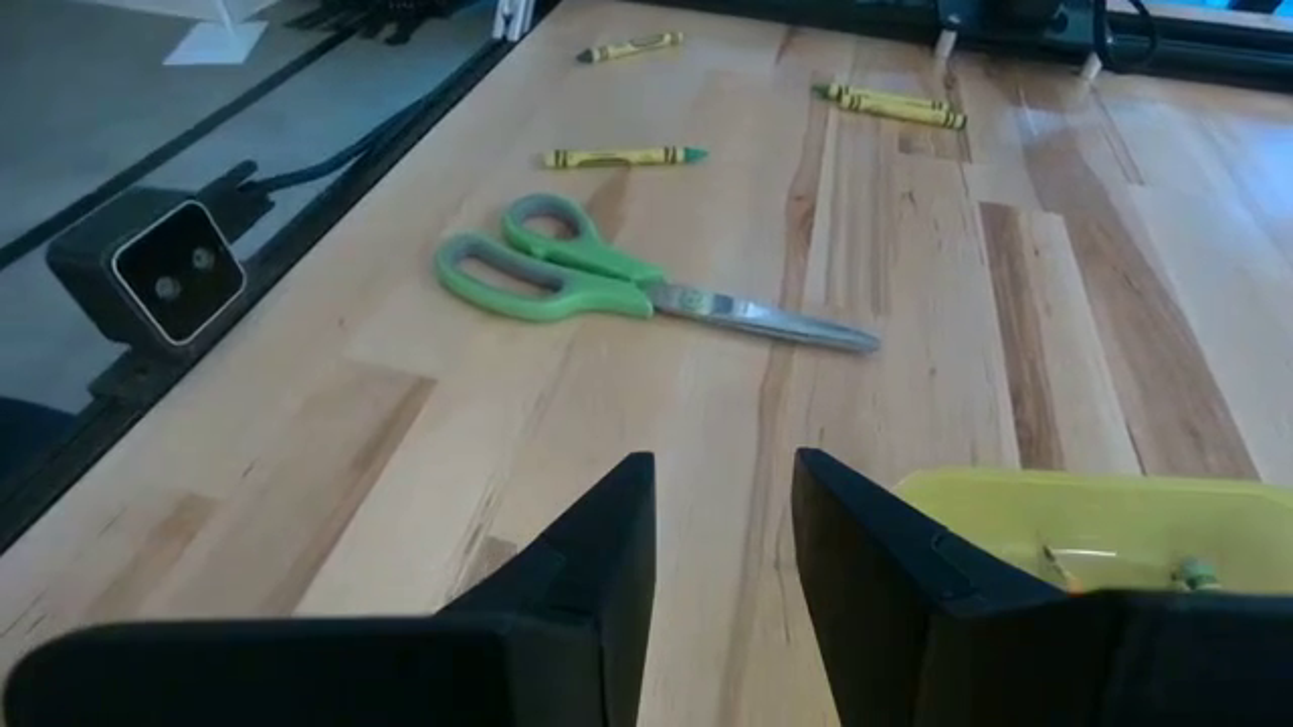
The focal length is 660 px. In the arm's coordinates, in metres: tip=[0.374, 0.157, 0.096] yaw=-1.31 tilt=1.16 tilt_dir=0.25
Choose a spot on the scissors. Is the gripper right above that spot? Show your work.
Scissors: at (605, 283)
Spot straight below the gripper: (691, 694)
Gap right in the picture: about -0.032 m
Gap up in the picture: about 0.162 m
Picture right, in the arm's axes = (cos(yaw), sin(yaw)) = (cos(-1.31), sin(-1.31)) = (0.258, -0.966)
Picture up, in the arm's axes = (-sin(yaw), cos(yaw)) = (0.966, 0.258)
Move = gap right * picture right + gap up * picture up = -0.032 * (0.258, -0.966) + 0.162 * (0.966, 0.258) = (0.148, 0.073) m
New position = tip + move = (0.374, 0.157) + (0.148, 0.073) = (0.522, 0.230) m
Length of the move = sqrt(0.148^2 + 0.073^2) = 0.165 m
Lined up (within 0.02 m)? 0.165 >= 0.02, so no
